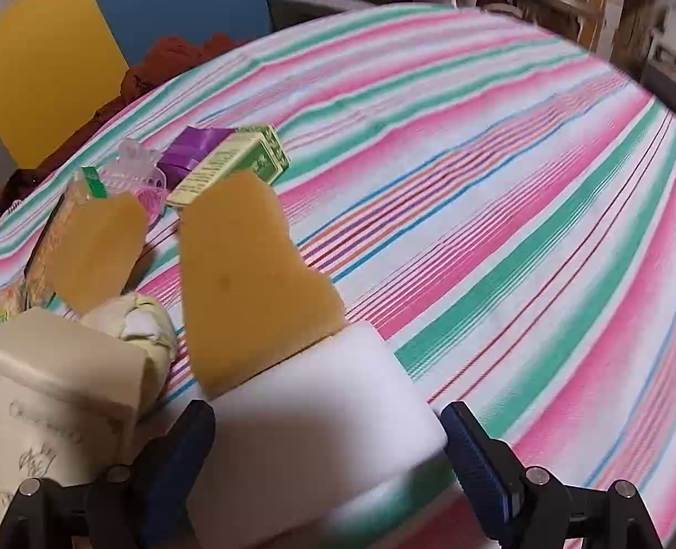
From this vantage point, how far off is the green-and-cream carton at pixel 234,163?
18.3 cm
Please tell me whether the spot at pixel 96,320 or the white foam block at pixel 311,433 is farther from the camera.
the spot at pixel 96,320
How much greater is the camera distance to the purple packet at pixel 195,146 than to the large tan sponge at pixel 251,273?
8.8 cm
